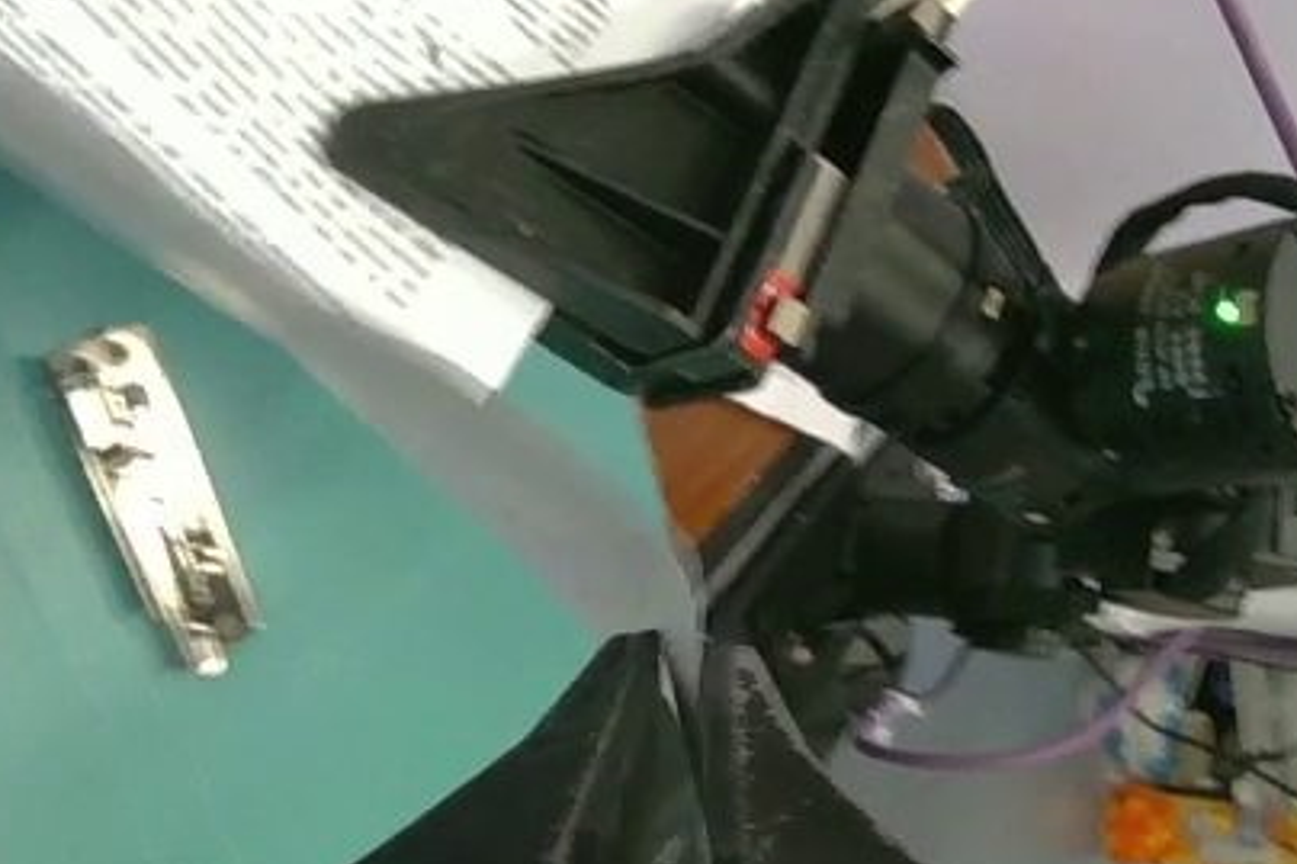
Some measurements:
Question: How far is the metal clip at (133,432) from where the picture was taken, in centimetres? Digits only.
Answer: 34.3

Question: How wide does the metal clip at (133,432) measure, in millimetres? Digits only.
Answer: 30

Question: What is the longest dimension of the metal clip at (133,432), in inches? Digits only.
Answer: 4.0

